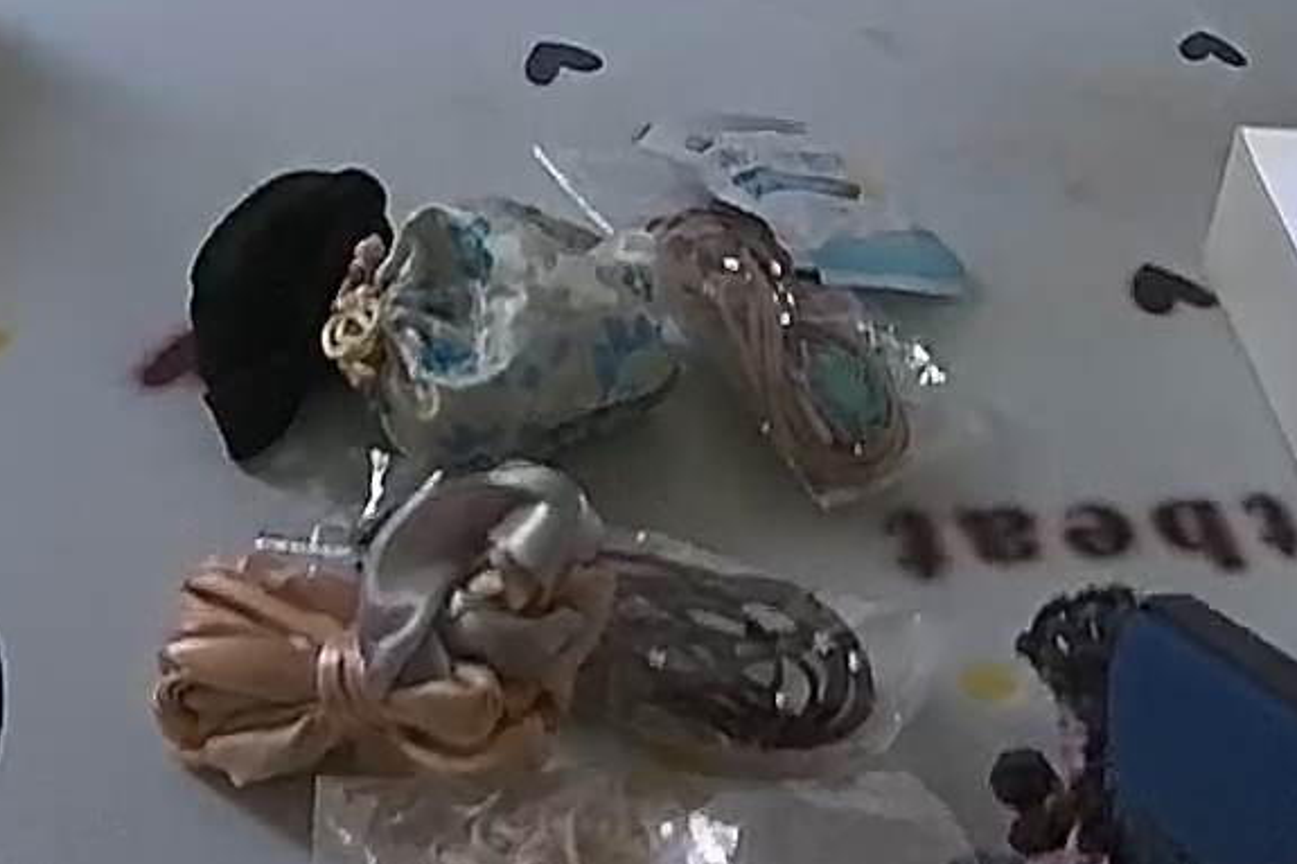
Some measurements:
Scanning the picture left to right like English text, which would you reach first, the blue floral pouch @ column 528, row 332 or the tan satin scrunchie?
the tan satin scrunchie
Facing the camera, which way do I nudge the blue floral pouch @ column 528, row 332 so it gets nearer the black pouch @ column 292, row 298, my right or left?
right
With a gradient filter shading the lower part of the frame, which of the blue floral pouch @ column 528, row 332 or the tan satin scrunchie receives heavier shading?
the tan satin scrunchie
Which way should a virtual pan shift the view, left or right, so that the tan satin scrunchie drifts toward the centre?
left
